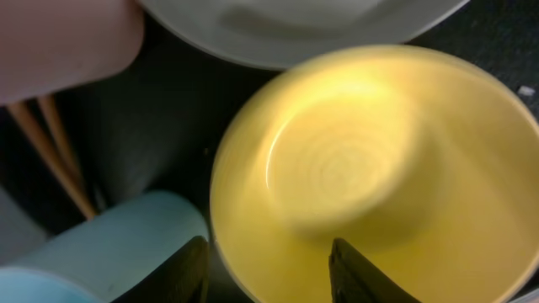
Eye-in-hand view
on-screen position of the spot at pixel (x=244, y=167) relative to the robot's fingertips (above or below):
Above
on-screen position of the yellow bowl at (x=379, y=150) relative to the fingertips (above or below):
Above
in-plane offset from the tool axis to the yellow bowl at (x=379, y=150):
Right: 6 centimetres / up: 1 centimetre
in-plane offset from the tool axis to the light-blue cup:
Left: 6 centimetres / down: 1 centimetre
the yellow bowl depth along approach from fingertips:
5 centimetres
